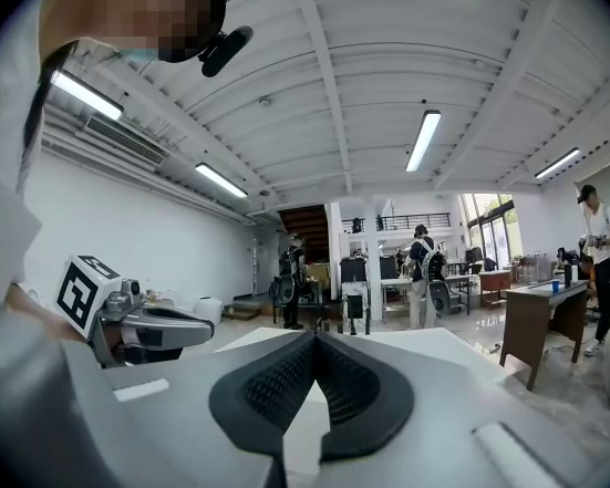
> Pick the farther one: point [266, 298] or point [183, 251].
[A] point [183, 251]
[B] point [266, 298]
[B]
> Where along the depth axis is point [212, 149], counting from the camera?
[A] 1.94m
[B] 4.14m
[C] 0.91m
[A]
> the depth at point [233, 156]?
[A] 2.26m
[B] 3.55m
[A]
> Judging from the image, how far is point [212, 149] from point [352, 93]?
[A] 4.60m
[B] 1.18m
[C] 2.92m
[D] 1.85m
[D]
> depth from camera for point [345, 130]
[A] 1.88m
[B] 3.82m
[A]
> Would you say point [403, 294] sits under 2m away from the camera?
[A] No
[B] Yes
[A]
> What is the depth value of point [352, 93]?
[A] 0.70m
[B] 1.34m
[B]
